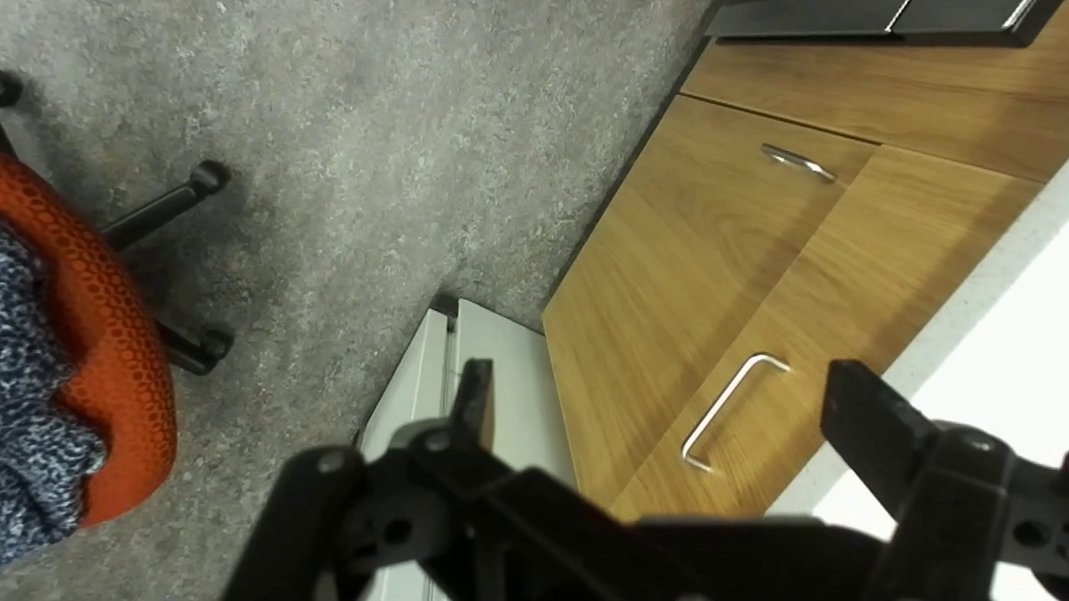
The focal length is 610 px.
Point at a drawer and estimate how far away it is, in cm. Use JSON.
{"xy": [714, 214], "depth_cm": 69.4}
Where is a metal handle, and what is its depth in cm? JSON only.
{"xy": [792, 159], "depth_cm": 54.5}
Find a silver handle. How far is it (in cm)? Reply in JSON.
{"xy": [762, 357], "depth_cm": 46.8}
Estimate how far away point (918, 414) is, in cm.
12.7
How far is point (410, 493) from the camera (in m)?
0.112
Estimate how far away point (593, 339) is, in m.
0.848
